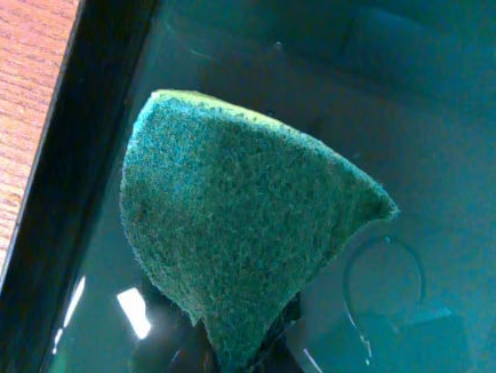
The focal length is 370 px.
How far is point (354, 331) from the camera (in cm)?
13.7
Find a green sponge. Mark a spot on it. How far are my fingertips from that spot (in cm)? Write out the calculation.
Where the fingertips would meet: pixel (231, 337), depth ≈ 9.5 cm
Green sponge: pixel (248, 204), depth ≈ 8.1 cm
Forward = object depth - fingertip depth = 8.1 - 9.5 = -1.4 cm
Right of the fingertips ≈ 0.4 cm
Down from the fingertips ≈ -3.4 cm
Total distance = √(forward² + right² + down²) = √((-1.4)² + 0.4² + (-3.4)²) = 3.7 cm
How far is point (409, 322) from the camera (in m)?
0.14
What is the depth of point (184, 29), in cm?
12.5
